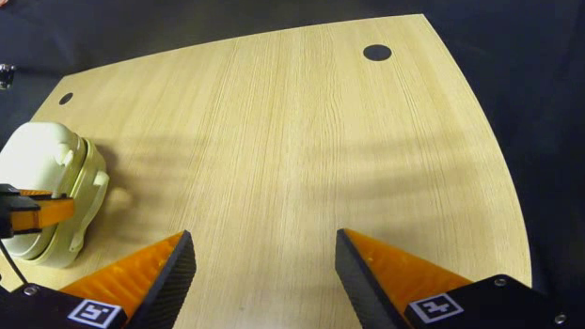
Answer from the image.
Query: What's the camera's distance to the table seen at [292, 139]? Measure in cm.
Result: approx. 48.0 cm
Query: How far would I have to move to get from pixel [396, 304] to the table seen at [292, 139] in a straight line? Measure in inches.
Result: approx. 15.8 in
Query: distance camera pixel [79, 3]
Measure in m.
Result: approx. 0.502 m
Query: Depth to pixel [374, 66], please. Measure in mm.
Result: approx. 531 mm
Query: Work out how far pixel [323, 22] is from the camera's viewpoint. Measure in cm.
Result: approx. 62.2 cm
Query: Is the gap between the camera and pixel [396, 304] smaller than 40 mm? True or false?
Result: false
